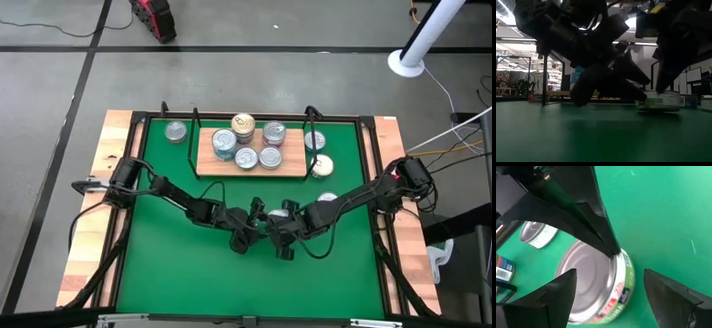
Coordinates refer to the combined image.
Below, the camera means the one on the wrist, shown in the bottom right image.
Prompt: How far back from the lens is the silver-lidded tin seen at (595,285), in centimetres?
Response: ~12.2 centimetres.

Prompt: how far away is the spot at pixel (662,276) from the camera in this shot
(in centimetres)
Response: ~8.9 centimetres.

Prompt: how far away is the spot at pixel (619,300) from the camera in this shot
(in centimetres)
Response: ~11.8 centimetres.

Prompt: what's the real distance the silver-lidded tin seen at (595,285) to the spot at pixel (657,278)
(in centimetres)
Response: ~5.5 centimetres.

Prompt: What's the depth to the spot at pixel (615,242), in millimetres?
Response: ~112 millimetres.

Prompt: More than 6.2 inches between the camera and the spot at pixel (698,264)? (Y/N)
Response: N.

